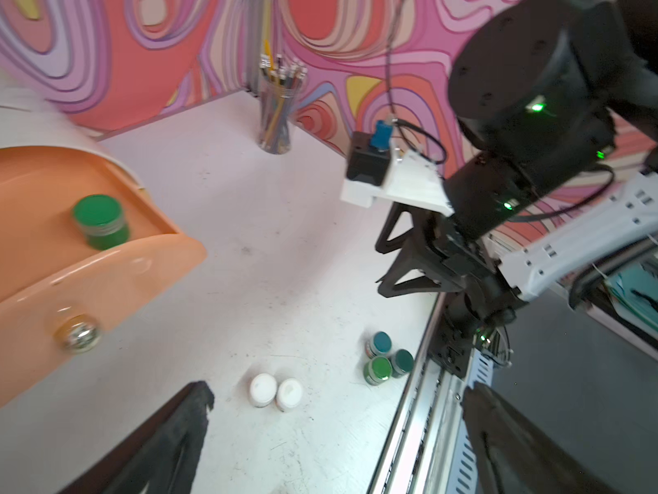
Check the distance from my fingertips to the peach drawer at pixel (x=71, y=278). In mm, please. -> 170 mm.
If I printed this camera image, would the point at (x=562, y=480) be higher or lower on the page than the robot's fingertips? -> Lower.
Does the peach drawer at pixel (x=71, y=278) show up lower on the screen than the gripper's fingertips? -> No.
